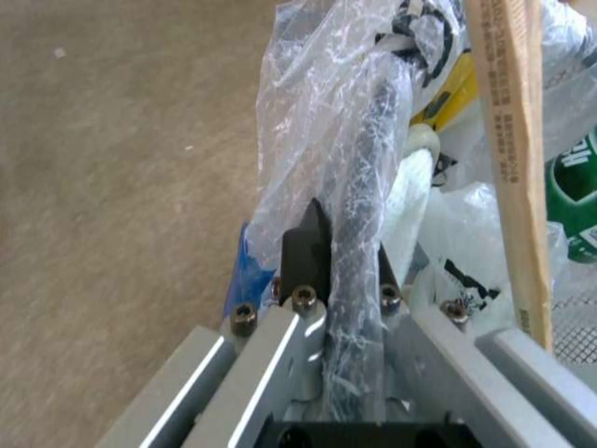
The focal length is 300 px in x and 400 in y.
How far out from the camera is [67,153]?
0.403 m

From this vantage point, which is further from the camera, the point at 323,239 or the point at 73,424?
the point at 73,424

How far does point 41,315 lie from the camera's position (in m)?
0.333

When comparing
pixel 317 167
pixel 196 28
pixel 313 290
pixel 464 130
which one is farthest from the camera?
pixel 196 28

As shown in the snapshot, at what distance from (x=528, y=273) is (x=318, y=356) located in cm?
8.3

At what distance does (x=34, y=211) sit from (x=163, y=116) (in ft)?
0.596

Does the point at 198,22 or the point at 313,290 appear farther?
the point at 198,22

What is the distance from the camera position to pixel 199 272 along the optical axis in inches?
14.93

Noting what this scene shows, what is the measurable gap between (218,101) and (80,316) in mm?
286

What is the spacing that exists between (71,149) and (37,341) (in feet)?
0.625

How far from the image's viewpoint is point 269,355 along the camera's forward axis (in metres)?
0.078

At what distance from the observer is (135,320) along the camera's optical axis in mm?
348

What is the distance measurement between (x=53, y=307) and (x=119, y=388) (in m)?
0.104

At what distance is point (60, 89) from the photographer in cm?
43.4

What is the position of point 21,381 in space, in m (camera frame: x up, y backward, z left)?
(-0.120, -0.310, 0.284)

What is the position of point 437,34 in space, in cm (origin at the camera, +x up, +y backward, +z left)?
(5.8, -12.4, -5.7)

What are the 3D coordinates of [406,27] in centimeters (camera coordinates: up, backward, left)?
(6.1, -12.5, -4.4)

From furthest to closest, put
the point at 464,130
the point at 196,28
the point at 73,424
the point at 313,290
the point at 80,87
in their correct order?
the point at 196,28
the point at 80,87
the point at 73,424
the point at 464,130
the point at 313,290

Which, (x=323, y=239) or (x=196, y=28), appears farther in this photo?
(x=196, y=28)

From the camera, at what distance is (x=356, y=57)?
133mm

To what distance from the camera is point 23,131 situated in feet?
1.319

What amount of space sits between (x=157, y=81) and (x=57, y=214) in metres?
0.200

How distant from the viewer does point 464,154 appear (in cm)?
17.8
